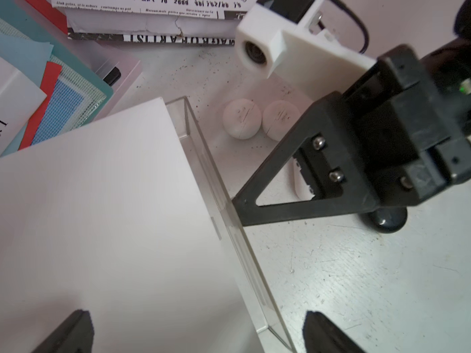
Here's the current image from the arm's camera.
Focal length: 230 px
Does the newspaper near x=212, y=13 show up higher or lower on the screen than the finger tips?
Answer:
higher
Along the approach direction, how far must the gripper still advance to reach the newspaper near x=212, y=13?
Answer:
27.4 cm
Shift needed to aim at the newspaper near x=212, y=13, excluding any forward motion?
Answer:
0.6 cm right; 15.1 cm up
